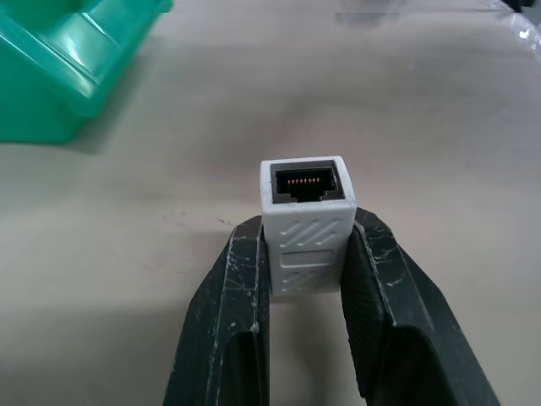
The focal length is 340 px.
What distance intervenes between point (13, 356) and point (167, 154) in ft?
0.28

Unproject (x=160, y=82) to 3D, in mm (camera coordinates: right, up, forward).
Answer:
(-60, 66, 180)

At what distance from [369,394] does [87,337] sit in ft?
0.24

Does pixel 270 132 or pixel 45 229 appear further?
pixel 270 132

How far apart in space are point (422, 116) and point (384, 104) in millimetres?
19

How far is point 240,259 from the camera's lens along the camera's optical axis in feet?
0.23

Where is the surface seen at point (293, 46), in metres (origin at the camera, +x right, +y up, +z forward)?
(0.015, 0.098, 0.207)

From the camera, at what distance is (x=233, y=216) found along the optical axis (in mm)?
119

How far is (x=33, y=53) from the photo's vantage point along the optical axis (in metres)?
0.11

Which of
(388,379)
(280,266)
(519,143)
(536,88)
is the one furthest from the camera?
(536,88)

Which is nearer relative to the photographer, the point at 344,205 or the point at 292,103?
the point at 344,205

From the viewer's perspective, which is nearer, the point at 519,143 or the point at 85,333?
the point at 85,333

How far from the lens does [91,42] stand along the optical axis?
0.435 ft

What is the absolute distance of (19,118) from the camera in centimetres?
13.3

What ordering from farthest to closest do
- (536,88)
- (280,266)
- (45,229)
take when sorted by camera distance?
(536,88)
(45,229)
(280,266)

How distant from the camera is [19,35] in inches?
4.25

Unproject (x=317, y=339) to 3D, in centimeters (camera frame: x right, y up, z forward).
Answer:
(1.2, -3.5, 8.6)

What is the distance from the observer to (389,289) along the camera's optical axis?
6.1cm

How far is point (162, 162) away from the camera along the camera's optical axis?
13.8 centimetres

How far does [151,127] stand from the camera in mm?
153

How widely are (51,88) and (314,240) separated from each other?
0.365ft

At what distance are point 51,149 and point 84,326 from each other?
8.8 centimetres

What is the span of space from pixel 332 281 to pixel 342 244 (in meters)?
0.01
